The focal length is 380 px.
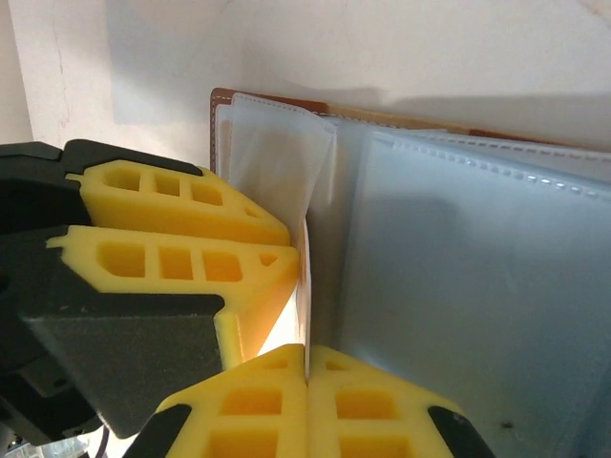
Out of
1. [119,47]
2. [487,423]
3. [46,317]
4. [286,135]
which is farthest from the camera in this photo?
[119,47]

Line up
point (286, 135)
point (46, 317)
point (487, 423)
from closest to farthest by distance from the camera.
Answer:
point (46, 317)
point (487, 423)
point (286, 135)

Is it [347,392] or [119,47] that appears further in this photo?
[119,47]

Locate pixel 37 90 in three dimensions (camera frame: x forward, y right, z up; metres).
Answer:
(0.413, -0.296, 0.155)

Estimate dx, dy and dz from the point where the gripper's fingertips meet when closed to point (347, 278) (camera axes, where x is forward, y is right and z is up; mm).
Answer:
(18, 12, 19)

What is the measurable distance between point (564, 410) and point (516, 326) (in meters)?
0.018

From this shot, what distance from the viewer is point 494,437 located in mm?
86

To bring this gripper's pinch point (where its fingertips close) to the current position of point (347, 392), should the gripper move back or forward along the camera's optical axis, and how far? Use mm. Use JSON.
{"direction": "back", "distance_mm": 23}

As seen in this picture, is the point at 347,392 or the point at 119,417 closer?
the point at 347,392

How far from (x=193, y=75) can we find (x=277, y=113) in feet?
0.208

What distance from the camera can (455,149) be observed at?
0.267 ft

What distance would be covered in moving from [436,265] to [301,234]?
0.042 m

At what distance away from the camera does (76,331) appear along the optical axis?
0.231 feet

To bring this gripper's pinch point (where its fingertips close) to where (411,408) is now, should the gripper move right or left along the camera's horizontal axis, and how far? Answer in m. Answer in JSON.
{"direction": "right", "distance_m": 0.017}

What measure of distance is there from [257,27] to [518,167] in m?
0.095

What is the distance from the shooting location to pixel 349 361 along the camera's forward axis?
0.080 m

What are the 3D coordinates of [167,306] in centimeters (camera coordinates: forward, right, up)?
(7.8, -2.8, -1.6)

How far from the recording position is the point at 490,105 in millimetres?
77

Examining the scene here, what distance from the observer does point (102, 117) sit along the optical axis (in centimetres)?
26.4

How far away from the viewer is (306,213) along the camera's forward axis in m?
0.117

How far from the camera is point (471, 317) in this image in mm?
85

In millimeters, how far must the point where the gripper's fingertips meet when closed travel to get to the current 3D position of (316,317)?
32

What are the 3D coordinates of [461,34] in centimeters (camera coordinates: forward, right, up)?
(7.8, 3.3, 4.1)

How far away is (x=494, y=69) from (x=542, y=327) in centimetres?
5.3

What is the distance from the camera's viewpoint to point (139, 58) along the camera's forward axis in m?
0.197

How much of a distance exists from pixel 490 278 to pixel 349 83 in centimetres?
6.1

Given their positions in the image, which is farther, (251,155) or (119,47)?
(119,47)
